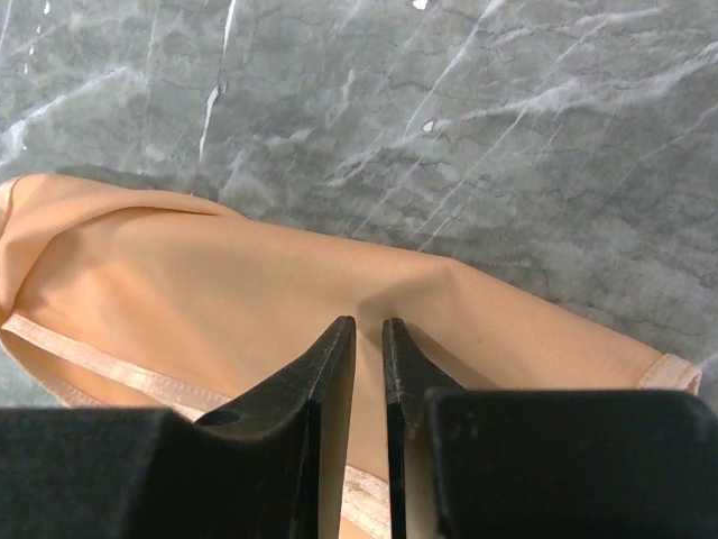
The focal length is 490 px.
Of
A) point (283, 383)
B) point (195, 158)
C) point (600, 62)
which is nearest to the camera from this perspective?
point (283, 383)

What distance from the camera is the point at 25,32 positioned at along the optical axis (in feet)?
0.74

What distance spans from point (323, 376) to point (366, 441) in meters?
0.08

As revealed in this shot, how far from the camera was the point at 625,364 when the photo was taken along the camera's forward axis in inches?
4.83

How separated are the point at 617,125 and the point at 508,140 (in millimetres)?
28

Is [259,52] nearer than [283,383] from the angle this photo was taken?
No

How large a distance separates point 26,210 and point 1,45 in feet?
0.29

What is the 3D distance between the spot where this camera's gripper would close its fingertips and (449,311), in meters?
0.03

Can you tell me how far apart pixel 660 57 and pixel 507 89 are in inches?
1.48

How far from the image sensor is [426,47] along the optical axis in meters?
0.14

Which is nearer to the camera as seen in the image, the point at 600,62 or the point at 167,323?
the point at 600,62

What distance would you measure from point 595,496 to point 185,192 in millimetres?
189

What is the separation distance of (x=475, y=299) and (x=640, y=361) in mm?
46

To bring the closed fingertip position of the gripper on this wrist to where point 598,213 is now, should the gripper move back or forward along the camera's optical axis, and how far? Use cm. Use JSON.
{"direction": "back", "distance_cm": 2.3}

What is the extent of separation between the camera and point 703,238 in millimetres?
116

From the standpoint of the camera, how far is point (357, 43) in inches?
5.96

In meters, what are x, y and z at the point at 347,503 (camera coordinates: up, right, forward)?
(-0.081, -0.004, 0.168)

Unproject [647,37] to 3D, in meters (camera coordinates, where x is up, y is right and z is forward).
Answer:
(0.057, 0.072, 0.115)

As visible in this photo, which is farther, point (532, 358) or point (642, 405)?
point (532, 358)

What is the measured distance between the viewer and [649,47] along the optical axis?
11.5 cm

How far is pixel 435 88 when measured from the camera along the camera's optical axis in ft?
0.47

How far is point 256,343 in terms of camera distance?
0.584 feet

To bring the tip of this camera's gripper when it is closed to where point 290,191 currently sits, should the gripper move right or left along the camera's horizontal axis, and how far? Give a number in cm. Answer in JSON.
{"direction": "left", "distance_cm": 2.7}

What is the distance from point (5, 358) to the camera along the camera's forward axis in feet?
0.90

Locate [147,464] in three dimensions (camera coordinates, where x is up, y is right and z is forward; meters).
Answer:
(-0.013, -0.014, 0.033)

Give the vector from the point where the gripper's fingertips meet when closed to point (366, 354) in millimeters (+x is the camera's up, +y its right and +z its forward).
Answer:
(-9, -1, 9)

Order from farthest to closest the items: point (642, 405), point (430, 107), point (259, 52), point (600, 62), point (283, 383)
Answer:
point (259, 52), point (430, 107), point (600, 62), point (283, 383), point (642, 405)
